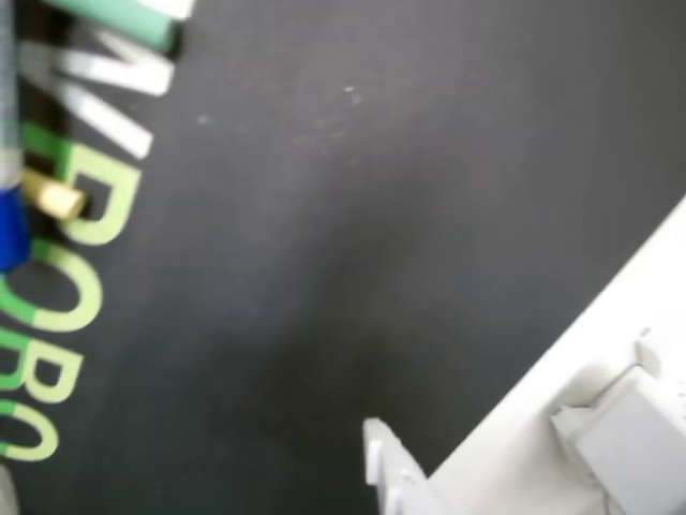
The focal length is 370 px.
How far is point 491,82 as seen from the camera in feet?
0.383

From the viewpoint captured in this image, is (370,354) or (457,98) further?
(370,354)

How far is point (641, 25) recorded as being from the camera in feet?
0.370

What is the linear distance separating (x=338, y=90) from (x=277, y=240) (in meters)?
0.054

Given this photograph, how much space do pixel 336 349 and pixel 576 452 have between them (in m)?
0.131

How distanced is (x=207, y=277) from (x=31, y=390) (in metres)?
0.093

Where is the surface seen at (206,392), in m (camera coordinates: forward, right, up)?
(0.162, -0.058, -0.056)

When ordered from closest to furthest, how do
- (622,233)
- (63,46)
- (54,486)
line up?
(63,46) < (622,233) < (54,486)

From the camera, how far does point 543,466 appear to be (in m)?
0.212

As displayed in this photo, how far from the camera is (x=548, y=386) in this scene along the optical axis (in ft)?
0.598

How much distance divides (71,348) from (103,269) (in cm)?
4.0

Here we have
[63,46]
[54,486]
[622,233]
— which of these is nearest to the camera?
[63,46]

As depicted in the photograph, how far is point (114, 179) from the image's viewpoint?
4.66 inches

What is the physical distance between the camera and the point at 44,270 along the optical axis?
130mm

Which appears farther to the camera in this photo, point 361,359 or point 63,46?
point 361,359

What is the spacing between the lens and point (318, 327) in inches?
6.00

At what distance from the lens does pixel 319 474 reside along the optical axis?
194 mm

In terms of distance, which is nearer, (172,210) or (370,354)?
(172,210)

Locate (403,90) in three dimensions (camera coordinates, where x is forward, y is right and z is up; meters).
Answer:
(0.115, 0.019, 0.053)

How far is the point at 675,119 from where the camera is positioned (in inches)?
5.01

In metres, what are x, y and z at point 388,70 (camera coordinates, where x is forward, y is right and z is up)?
(0.112, 0.014, 0.058)

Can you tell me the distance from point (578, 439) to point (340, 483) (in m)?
0.119

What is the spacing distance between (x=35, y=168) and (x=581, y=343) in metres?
0.222
